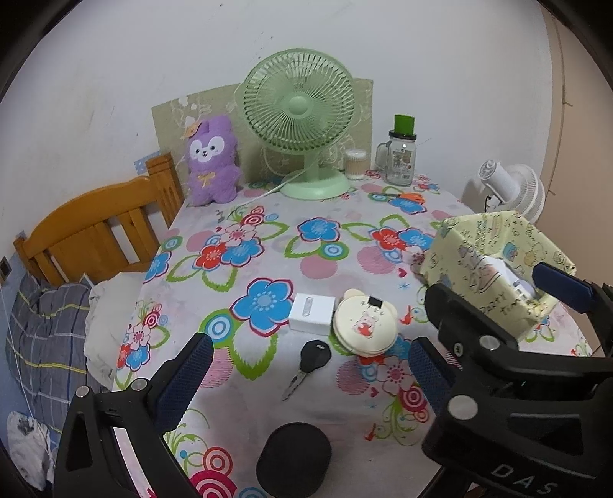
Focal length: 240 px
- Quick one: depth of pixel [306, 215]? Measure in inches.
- Its depth is about 17.9 in.
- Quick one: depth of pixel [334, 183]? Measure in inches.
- Its depth is about 20.3 in.
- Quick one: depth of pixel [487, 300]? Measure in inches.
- Its depth is about 7.3 in.
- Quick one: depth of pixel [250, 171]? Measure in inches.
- Its depth is about 23.5 in.
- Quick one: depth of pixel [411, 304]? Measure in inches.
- Its depth is about 10.9 in.
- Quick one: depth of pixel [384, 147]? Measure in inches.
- Its depth is about 24.0 in.
